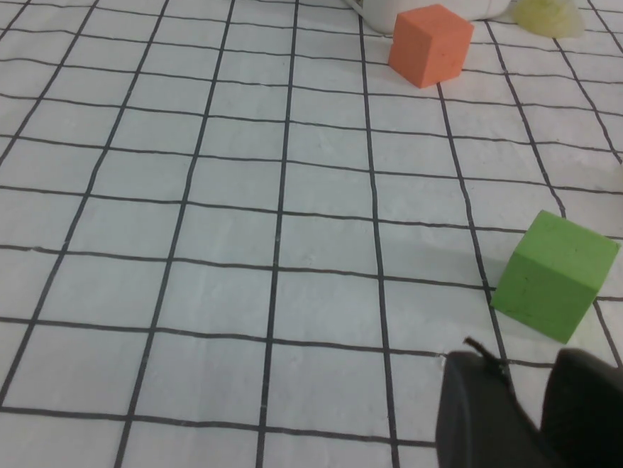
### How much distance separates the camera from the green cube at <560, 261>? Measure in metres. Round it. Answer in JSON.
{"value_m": 0.26}

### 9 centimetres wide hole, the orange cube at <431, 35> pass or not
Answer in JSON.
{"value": true}

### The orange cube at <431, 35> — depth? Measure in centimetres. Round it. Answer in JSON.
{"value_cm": 39}

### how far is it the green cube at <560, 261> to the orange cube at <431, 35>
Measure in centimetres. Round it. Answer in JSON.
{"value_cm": 19}

